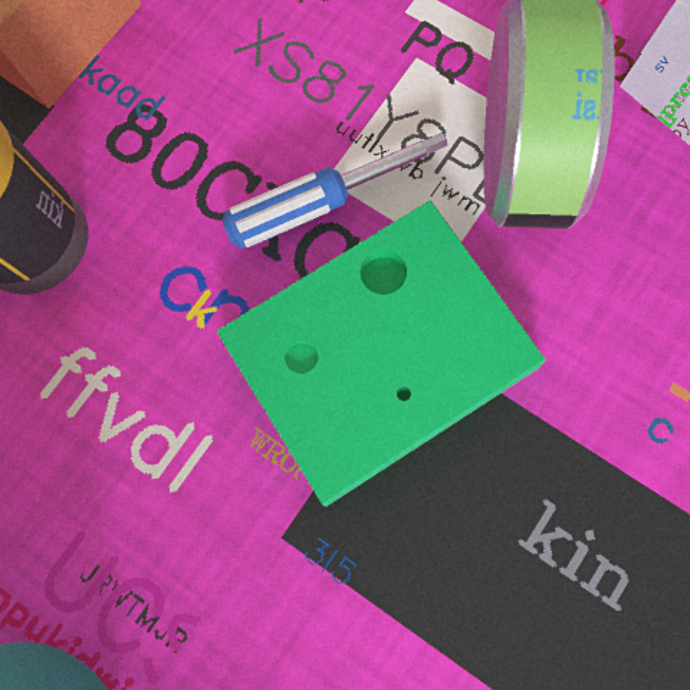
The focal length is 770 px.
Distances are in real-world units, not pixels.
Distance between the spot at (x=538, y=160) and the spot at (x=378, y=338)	91 mm
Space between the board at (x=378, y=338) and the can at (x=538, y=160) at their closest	15 mm
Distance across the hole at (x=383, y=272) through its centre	19 mm
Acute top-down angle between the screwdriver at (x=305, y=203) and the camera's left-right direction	24°
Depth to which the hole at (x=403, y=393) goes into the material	7 mm
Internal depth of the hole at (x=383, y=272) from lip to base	8 mm
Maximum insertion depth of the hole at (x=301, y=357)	3 mm
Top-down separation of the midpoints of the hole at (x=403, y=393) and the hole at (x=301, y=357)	43 mm
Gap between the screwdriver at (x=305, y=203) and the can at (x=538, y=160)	16 mm
